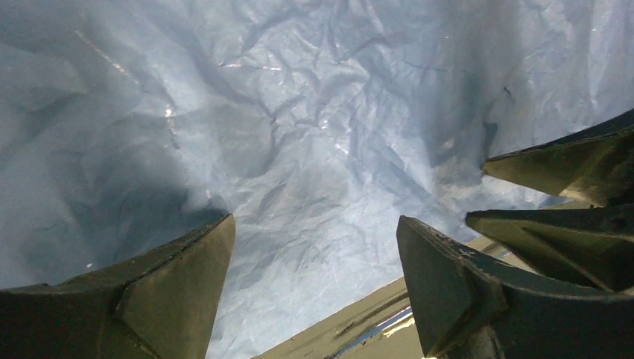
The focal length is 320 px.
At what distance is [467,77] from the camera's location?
0.649ft

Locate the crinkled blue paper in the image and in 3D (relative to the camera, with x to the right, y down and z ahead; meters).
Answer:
[314, 149], at (-0.002, -0.016, 0.158)

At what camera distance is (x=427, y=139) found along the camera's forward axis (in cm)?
19.6

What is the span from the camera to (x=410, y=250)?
0.418 feet

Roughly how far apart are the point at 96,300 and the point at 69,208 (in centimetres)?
7.5

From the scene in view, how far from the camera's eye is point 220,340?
16.0 centimetres

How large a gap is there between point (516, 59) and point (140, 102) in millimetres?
229

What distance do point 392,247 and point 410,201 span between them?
1.24 inches

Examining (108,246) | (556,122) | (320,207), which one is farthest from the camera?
(556,122)

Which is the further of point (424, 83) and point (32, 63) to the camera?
point (424, 83)

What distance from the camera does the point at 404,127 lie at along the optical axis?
0.603 feet

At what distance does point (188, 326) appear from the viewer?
0.100 metres

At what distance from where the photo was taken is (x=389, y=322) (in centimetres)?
23.0

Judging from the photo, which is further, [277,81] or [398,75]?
[398,75]

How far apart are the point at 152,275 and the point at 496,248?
0.269m

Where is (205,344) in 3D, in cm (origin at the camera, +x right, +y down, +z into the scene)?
(-4.1, 5.8, 11.5)

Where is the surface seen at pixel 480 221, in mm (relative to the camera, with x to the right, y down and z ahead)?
(101, 24, 199)

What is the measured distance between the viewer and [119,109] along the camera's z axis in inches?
4.28
